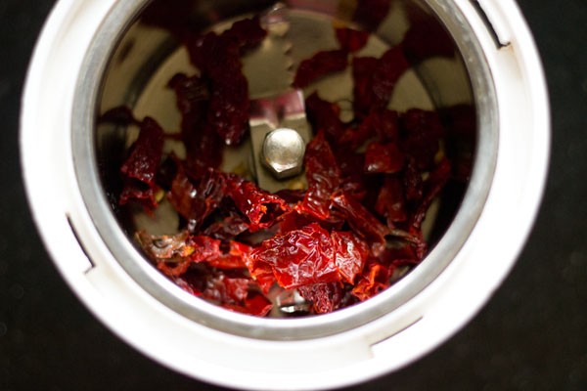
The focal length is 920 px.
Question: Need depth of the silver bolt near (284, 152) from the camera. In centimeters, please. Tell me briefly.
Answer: 20.1 centimetres, roughly.

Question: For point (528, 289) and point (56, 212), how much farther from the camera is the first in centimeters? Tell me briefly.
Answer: 6.4 centimetres behind.

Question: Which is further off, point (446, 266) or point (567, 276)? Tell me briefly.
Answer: Point (567, 276), I'd say.

